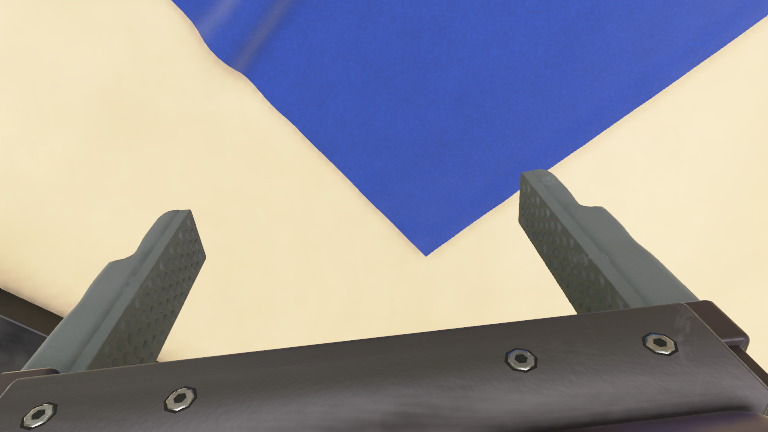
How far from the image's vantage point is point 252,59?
313 mm

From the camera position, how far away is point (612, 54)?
33.0cm

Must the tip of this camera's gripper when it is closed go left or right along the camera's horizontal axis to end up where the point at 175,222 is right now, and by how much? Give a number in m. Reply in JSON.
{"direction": "left", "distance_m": 0.058}

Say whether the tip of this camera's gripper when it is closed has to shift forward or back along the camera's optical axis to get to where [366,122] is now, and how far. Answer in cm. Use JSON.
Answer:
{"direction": "forward", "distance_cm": 18.0}

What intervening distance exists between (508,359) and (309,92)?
0.951 ft

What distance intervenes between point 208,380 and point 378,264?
33.7cm

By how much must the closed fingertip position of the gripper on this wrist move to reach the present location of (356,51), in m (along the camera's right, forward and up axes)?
(-0.010, 0.155, 0.111)

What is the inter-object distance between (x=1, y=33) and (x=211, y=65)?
0.13 metres

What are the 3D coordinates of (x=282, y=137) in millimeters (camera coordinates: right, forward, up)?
(-75, 349, 58)

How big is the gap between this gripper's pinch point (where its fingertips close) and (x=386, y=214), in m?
0.21

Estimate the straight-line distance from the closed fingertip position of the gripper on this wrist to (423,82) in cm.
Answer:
19.6

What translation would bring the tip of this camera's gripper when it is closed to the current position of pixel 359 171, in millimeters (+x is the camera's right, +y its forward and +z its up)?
(-10, 196, 34)

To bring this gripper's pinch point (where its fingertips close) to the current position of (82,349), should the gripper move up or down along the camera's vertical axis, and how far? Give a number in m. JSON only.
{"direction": "down", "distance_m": 0.029}

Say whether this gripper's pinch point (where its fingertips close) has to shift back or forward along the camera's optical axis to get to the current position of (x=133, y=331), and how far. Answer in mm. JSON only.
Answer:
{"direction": "back", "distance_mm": 49}

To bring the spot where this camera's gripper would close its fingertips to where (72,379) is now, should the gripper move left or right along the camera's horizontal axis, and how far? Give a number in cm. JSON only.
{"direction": "left", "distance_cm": 4.1}

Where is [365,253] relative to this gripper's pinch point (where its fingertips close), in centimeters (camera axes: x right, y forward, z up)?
(-0.7, 23.8, -3.2)

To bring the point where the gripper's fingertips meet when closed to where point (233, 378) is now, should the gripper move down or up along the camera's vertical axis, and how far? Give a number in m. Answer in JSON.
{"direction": "down", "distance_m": 0.025}

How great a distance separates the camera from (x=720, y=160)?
1.245 ft

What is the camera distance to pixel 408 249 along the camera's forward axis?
0.40m

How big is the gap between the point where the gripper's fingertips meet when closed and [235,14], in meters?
0.19
